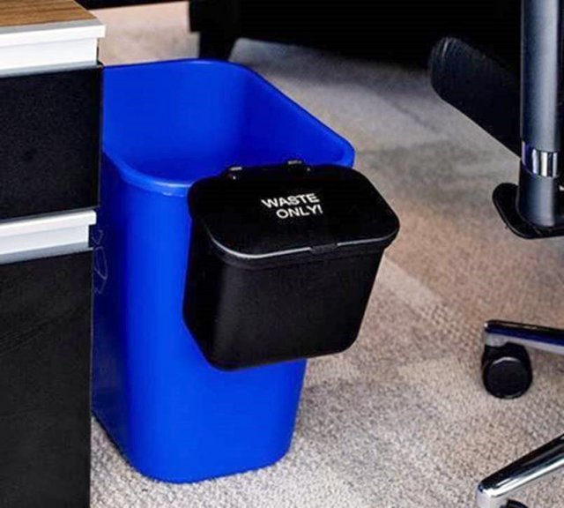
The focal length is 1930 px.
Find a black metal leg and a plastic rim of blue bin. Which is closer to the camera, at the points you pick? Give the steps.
Black metal leg: pixel (216, 45), depth ≈ 330.1 cm
Plastic rim of blue bin: pixel (184, 186), depth ≈ 200.8 cm
Compare the depths: 200.8 < 330.1
Closer to the camera: plastic rim of blue bin
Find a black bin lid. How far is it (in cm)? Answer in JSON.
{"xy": [291, 213], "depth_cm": 197.5}
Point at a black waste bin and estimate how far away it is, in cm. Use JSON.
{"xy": [283, 262], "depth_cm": 195.4}
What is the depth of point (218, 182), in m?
1.997
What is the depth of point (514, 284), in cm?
263.8
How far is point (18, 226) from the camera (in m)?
1.891
